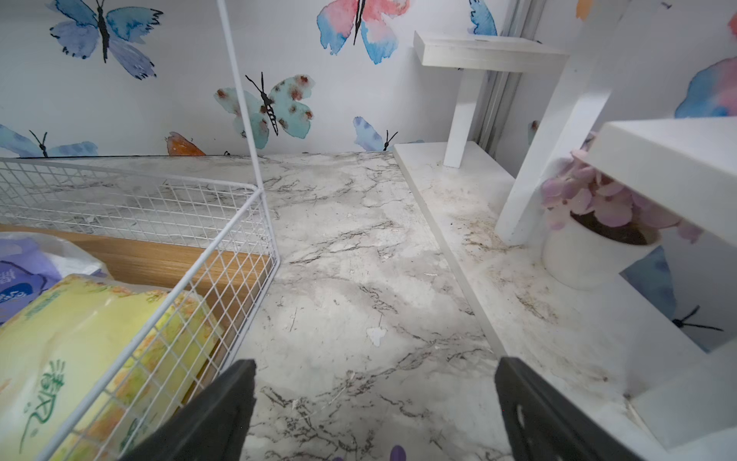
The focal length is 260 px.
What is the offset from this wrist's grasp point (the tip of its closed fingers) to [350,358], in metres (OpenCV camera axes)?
(-0.015, 0.038, 0.094)

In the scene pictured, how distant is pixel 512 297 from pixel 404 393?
4.65 inches

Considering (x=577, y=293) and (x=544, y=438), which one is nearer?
(x=544, y=438)

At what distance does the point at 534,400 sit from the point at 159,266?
10.92 inches

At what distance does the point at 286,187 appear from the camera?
352mm

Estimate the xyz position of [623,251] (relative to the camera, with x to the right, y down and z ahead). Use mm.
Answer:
(186, 16, 189)

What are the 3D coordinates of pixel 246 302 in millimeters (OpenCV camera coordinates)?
(-101, 56, 209)

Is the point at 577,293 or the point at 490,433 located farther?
the point at 577,293

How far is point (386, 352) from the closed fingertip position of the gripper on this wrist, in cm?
10.5

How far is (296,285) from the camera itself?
235mm

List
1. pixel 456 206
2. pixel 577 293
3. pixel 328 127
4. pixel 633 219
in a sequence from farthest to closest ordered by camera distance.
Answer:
pixel 328 127 > pixel 456 206 > pixel 577 293 > pixel 633 219

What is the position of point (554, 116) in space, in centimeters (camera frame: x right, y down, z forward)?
(14.4, -8.2, 20.1)

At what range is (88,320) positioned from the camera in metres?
0.132

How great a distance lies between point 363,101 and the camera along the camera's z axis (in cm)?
42.9

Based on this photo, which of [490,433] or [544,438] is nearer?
[544,438]

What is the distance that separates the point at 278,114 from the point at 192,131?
14.2 cm

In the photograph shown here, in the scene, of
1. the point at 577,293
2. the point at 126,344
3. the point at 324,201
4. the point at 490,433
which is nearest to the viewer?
the point at 126,344

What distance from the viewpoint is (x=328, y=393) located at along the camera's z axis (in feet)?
0.561

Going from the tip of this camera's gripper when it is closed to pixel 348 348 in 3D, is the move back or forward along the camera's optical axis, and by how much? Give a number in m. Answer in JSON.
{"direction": "forward", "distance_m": 0.099}

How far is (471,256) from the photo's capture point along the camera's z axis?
252 mm

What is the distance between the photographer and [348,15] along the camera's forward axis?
36.2cm

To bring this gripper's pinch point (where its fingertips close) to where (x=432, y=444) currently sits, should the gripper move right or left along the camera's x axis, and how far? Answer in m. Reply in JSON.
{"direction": "right", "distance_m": 0.036}

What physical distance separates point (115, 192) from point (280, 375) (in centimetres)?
32.6

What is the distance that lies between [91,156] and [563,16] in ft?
2.368

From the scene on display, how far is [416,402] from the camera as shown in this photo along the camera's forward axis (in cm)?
17.0

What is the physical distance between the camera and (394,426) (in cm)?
15.9

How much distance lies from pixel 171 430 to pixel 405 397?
0.144 meters
